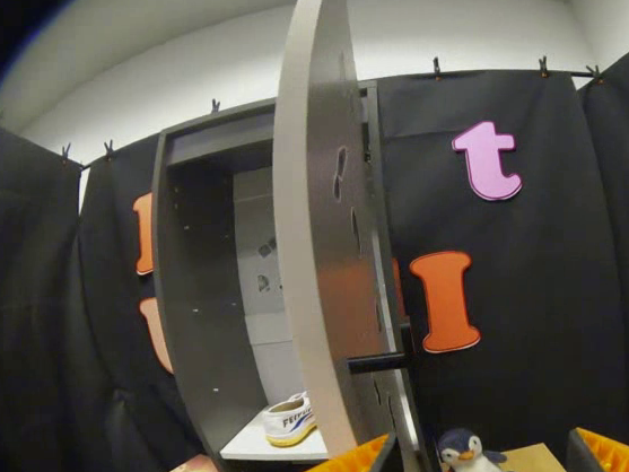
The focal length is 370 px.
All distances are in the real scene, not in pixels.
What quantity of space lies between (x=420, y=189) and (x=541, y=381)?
68.0 cm

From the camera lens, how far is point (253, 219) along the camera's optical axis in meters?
0.93

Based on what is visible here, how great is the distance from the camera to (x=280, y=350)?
33.65 inches

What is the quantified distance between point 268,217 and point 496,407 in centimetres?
81.4

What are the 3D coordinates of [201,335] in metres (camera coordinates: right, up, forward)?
(-0.253, -0.215, 0.729)

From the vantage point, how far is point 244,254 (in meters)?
0.92

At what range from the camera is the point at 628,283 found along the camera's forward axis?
0.77 meters

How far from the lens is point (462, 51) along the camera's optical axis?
1164 mm

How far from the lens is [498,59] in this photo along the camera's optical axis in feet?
3.67

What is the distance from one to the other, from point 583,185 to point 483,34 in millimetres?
856

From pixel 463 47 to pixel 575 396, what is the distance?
4.697 feet

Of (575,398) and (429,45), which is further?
(429,45)

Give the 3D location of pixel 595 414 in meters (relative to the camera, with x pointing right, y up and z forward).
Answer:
(0.730, -0.577, 0.683)

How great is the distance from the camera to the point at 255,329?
0.88 meters

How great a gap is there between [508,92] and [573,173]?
0.35 meters

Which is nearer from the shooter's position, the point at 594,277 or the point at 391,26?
the point at 594,277

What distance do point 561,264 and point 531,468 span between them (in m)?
0.63

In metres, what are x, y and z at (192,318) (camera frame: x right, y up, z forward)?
(-0.262, -0.172, 0.714)

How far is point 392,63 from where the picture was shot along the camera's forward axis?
1210mm

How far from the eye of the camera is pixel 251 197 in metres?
0.94

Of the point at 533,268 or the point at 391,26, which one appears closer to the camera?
the point at 533,268
